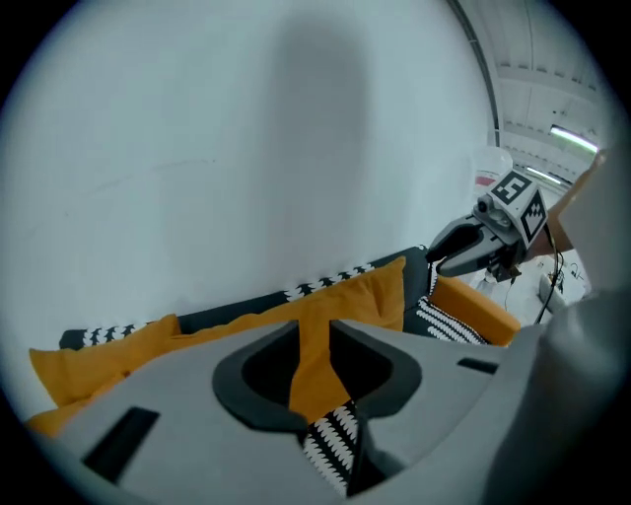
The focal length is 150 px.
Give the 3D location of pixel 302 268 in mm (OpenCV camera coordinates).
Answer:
(-29, 50, 394)

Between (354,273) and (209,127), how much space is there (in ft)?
1.629

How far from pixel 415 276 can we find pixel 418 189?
41.2 cm

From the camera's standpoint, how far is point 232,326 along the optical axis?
0.214 m

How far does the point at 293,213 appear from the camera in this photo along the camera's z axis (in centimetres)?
31.3

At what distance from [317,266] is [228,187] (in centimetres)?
29.3

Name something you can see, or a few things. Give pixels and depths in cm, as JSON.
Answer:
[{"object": "cushion", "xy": [344, 295], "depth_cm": 29.6}]

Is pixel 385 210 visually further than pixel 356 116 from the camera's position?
Yes

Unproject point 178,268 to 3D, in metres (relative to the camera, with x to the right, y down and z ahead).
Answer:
(-0.270, 0.038, 0.240)

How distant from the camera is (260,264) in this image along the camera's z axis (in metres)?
0.330

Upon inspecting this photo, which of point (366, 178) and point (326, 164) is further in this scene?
point (366, 178)

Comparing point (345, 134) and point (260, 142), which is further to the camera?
point (345, 134)

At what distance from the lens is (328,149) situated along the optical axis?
0.280 metres

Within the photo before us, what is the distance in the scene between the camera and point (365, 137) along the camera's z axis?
302mm

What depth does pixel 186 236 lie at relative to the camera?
0.227m

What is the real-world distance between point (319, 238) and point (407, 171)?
39.4 centimetres

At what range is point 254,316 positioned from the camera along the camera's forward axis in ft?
0.784

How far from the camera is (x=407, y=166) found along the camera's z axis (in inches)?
16.41
